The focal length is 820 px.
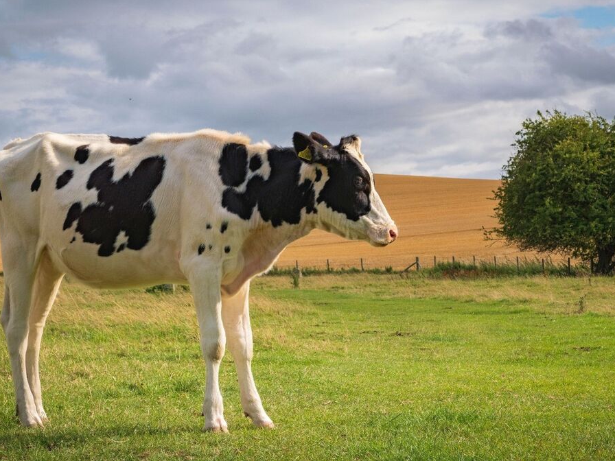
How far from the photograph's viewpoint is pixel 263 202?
814 cm

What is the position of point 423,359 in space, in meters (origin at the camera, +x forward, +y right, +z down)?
(15.23, 2.15, 2.39)

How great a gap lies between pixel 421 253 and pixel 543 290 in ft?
112

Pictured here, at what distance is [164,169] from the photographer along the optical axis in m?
8.37

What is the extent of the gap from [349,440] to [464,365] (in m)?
7.34

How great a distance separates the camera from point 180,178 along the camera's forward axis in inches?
324

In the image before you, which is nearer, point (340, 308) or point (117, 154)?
point (117, 154)

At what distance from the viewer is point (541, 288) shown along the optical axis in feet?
104

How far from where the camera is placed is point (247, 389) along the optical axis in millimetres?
8201

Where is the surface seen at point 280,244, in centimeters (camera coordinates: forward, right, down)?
(832, -27, 14)

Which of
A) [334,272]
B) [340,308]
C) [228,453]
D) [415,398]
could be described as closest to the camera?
[228,453]

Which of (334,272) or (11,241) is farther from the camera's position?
(334,272)

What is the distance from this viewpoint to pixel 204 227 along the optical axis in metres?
7.88

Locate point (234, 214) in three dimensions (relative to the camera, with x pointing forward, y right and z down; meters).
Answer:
(7.96, -0.70, -0.16)

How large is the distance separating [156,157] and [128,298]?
1433 centimetres

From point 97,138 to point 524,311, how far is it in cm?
1751

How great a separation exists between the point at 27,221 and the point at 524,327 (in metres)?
14.5

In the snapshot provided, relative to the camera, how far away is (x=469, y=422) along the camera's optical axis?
8.38 m

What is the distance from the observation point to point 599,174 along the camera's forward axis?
147 ft

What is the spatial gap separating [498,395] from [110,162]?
5900mm

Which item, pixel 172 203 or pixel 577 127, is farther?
pixel 577 127

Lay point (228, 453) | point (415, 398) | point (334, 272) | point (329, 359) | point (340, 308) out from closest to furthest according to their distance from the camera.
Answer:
point (228, 453)
point (415, 398)
point (329, 359)
point (340, 308)
point (334, 272)

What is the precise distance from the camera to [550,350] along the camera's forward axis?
16.3 m
